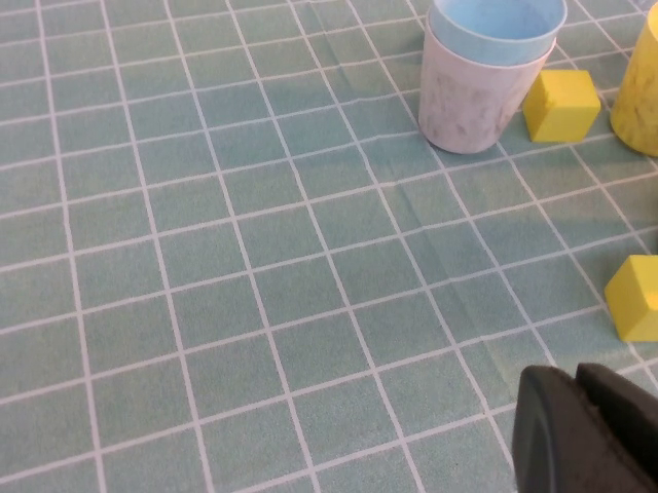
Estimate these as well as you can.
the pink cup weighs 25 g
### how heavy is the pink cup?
the pink cup weighs 25 g.

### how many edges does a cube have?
a cube has 12 edges.

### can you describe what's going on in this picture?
a flat surface with a grid of pale lines fills most of the view, and the left side is empty. a couple of cups sit one inside the other near the top, with some blocks and another rounded object toward the right edge. dark gripper fingers poke in at the bottom right corner.

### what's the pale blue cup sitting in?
a pale pink cup

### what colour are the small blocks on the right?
yellow

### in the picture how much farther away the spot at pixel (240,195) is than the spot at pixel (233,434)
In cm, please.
8.5 cm.

